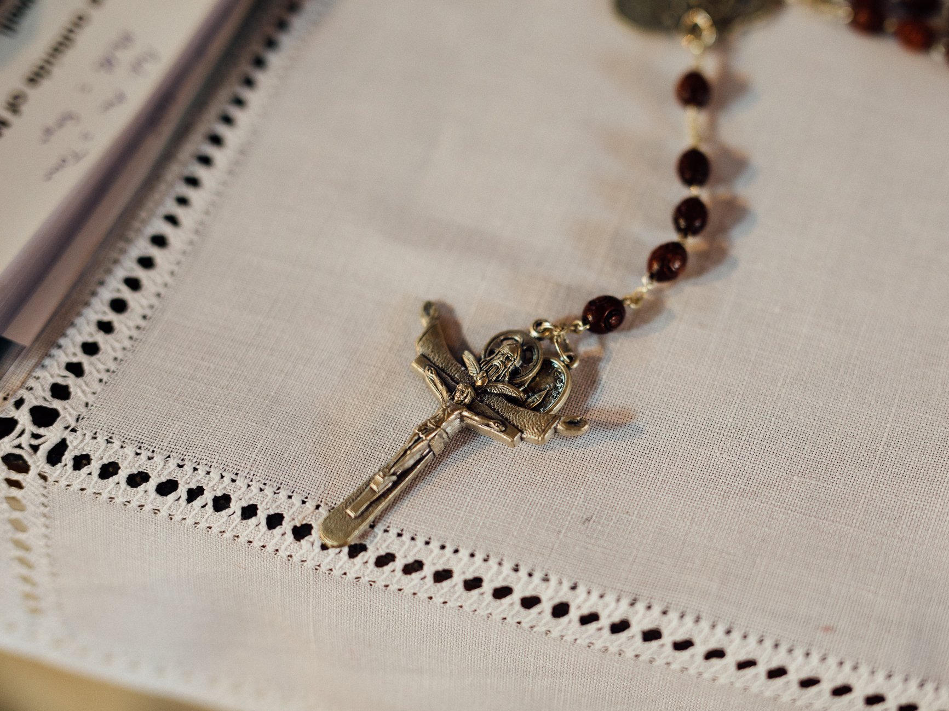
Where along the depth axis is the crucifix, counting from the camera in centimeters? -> 15.5 cm
